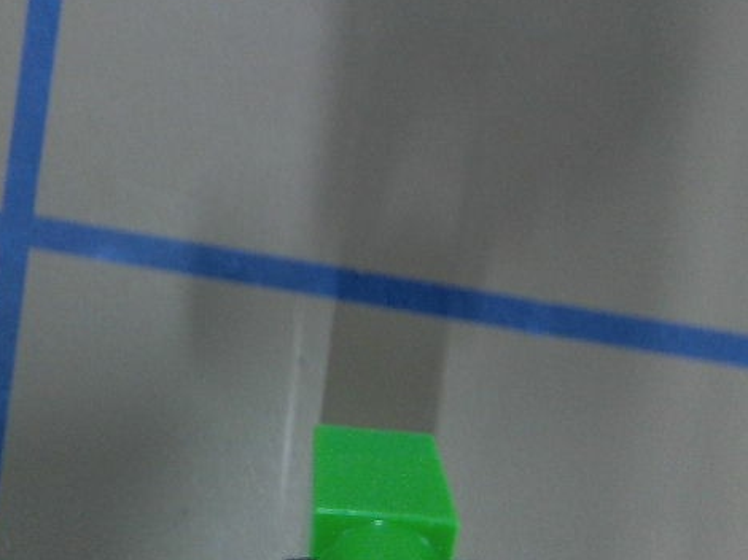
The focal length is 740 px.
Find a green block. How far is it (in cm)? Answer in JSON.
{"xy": [385, 521], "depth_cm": 14.8}
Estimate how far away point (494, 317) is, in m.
0.226
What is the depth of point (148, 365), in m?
0.228
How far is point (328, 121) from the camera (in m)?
0.223
